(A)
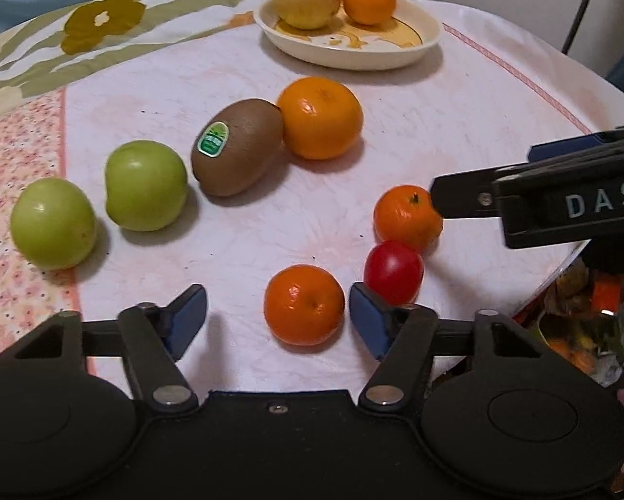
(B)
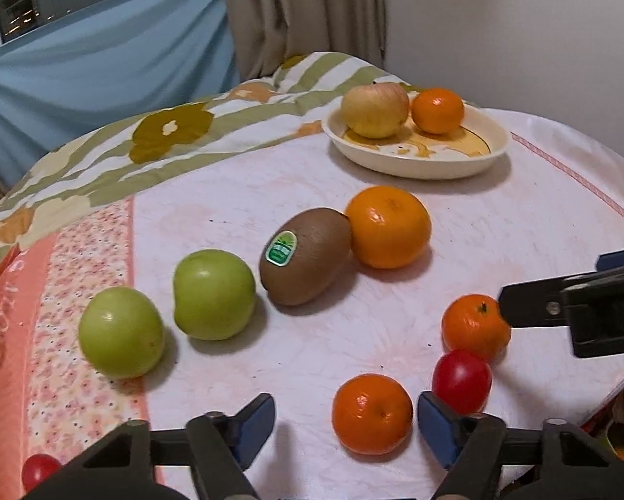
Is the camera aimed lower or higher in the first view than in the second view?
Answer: Lower
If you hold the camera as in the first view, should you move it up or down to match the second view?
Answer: Up
